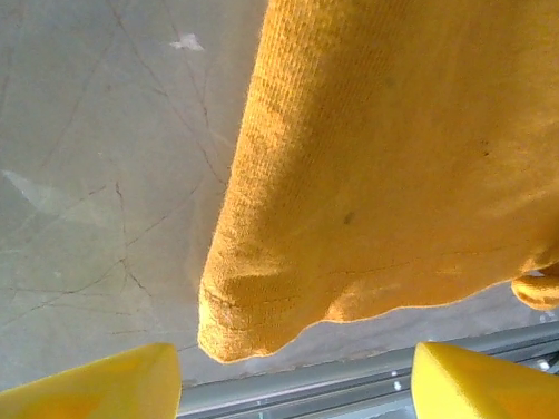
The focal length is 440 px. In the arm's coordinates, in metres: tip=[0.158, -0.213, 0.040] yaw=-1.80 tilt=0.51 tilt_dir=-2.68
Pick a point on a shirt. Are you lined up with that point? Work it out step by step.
Shirt: pixel (443, 132)
Where the gripper would land: (272, 302)
Error right in the picture ≈ 0.041 m
Error up in the picture ≈ 0.035 m
Picture right, in the arm's axes = (cos(yaw), sin(yaw)) = (cos(-1.80), sin(-1.80)) = (-0.227, -0.974)
Picture up, in the arm's axes = (-sin(yaw), cos(yaw)) = (0.974, -0.227)
Move = error right * picture right + error up * picture up = 0.041 * (-0.227, -0.974) + 0.035 * (0.974, -0.227) = (0.025, -0.048) m
Goal = tip + move = (0.158, -0.213) + (0.025, -0.048) = (0.183, -0.261) m
Length of the move = sqrt(0.025^2 + (-0.048)^2) = 0.054 m
Lined up (within 0.02 m)? 0.054 >= 0.02, so no
